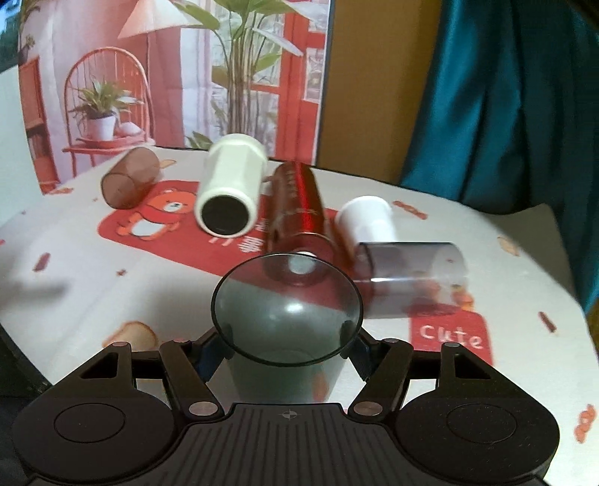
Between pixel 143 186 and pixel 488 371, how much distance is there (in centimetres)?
43.7

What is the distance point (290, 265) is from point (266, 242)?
18.4 centimetres

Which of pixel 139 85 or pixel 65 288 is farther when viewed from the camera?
pixel 139 85

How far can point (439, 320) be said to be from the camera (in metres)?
0.24

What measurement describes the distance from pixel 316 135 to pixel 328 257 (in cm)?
54.8

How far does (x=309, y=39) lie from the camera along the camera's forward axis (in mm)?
521

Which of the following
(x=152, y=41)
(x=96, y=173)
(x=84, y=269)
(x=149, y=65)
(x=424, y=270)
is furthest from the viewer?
(x=149, y=65)

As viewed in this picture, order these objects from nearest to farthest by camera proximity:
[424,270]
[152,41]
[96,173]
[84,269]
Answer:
[424,270] → [84,269] → [96,173] → [152,41]

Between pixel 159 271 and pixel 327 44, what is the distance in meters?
0.64

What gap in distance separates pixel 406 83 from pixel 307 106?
29.0 centimetres

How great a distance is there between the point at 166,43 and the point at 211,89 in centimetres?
20.8

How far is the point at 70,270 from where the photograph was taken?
0.828 ft

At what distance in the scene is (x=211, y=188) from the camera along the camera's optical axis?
274 mm

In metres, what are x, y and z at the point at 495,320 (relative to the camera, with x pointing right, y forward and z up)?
(0.226, 0.240, -0.065)

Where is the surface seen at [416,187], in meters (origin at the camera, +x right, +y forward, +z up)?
(0.246, 0.485, 0.143)

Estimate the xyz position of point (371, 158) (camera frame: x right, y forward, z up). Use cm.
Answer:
(18.0, 56.5, 22.5)

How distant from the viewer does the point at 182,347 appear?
3.64 inches

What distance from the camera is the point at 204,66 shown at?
58.7cm

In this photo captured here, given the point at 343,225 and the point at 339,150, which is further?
the point at 339,150

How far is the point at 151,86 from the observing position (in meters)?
0.62

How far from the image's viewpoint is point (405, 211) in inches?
15.94

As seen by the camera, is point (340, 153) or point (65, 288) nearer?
point (65, 288)

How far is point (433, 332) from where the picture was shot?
0.750 ft
